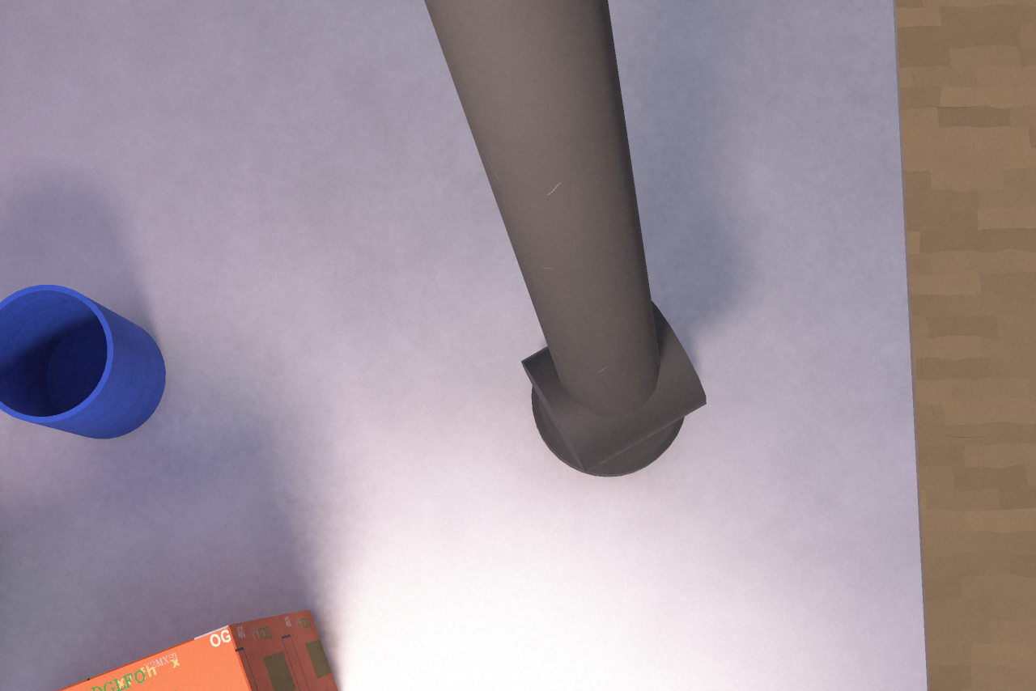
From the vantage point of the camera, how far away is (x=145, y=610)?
86.4cm

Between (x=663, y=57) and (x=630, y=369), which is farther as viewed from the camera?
(x=663, y=57)

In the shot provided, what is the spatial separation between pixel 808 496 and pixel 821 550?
0.031 meters

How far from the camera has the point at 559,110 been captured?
1.469 feet

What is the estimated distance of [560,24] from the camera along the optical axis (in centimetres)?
40.6

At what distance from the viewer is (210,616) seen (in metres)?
0.862

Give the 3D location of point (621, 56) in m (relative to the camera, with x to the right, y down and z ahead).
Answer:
(0.060, -0.168, 0.900)

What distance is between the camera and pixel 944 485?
69.30 inches

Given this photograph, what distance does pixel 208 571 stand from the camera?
34.08 inches

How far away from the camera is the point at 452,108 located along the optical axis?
899mm

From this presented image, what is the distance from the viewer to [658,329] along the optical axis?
2.455 ft

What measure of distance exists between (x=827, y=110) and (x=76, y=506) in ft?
1.583

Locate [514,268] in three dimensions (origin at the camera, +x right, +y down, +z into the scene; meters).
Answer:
(-0.002, -0.044, 0.885)

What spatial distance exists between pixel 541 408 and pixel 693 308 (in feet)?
0.361

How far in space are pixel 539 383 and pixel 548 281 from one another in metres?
0.175

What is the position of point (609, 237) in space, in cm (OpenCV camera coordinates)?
(3.2, -3.8, 54.6)

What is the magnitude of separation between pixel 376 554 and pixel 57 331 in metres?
0.217

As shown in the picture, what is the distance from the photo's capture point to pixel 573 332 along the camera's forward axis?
630 millimetres

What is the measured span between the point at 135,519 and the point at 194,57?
0.883 ft
